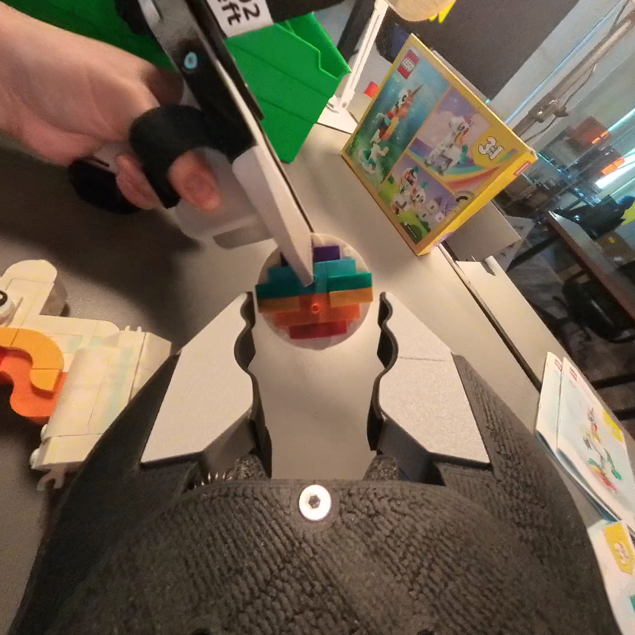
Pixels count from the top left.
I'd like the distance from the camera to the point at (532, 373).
about 33.4 cm
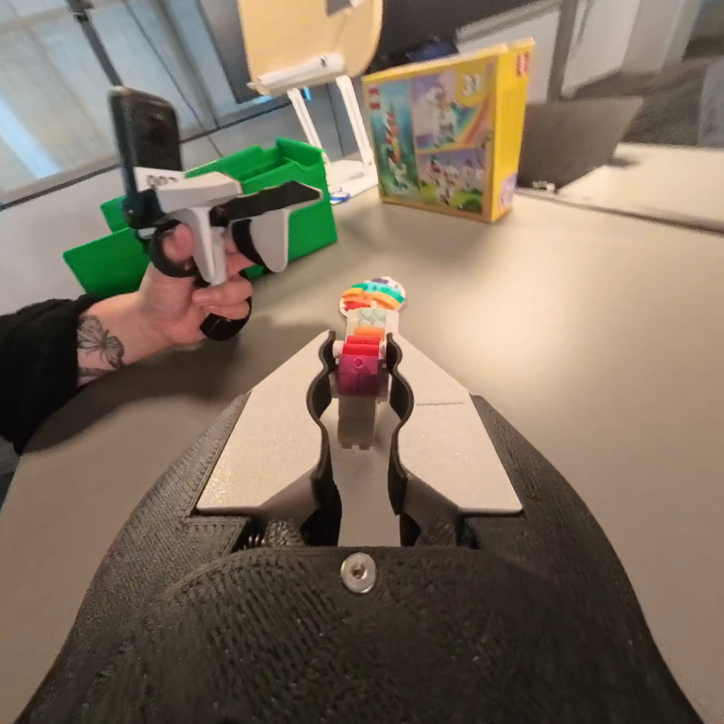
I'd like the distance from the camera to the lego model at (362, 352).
about 12.4 cm
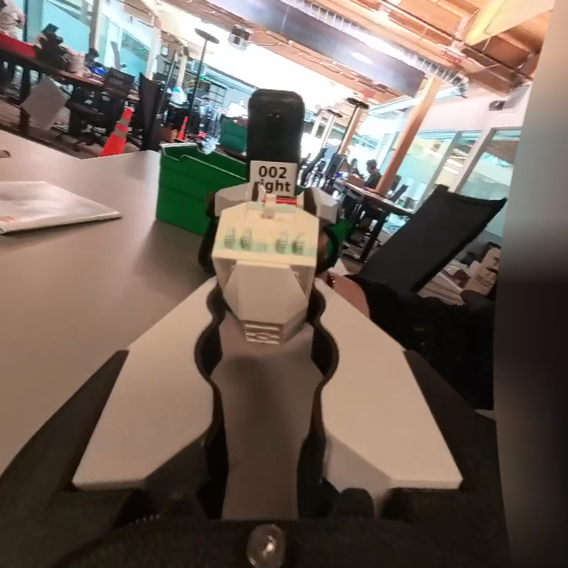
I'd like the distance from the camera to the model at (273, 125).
about 28.1 cm
